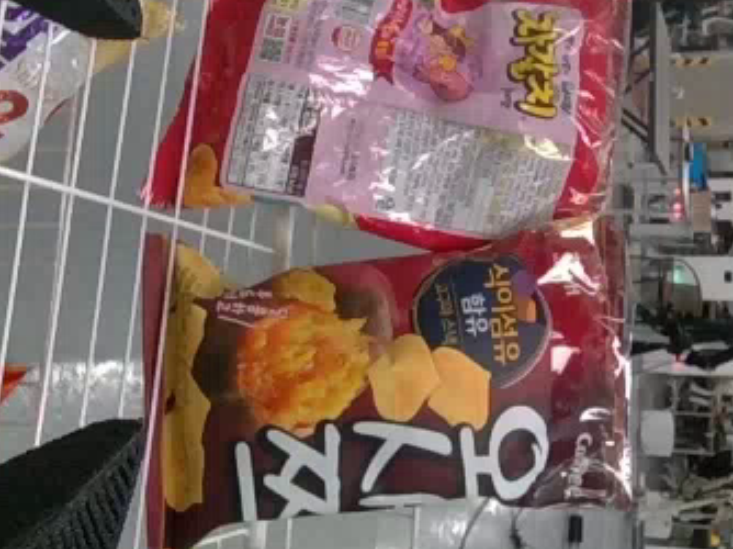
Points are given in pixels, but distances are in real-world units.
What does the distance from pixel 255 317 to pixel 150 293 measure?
0.055m

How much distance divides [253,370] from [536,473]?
5.74 inches

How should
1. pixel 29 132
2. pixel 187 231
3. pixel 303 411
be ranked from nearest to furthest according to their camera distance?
pixel 303 411
pixel 187 231
pixel 29 132

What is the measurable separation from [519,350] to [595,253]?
0.218 feet

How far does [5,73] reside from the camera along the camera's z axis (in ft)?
1.750

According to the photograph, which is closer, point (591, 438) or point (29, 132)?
point (591, 438)

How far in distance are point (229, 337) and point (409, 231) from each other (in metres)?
0.103

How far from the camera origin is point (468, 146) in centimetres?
44.3

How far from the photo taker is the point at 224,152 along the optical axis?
1.414 ft

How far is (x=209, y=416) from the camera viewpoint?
41.4 centimetres

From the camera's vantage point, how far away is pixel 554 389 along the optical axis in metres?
0.422

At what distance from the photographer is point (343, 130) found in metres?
0.436

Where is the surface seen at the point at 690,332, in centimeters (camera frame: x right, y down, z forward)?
(162.2, 29.6, 420.9)

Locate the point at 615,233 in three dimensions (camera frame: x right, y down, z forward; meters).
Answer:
(0.129, -0.021, 0.439)

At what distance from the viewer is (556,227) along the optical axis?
43.9 cm

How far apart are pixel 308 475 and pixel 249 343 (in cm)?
6.6

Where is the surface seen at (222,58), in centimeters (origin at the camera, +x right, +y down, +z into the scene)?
(-7.1, -10.8, 43.7)

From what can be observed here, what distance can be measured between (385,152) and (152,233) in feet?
0.401

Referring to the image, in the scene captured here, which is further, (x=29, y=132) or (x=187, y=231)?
(x=29, y=132)

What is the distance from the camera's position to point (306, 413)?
0.406 meters

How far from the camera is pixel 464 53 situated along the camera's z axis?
45.8cm

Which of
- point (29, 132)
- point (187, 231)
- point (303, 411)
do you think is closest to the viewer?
point (303, 411)
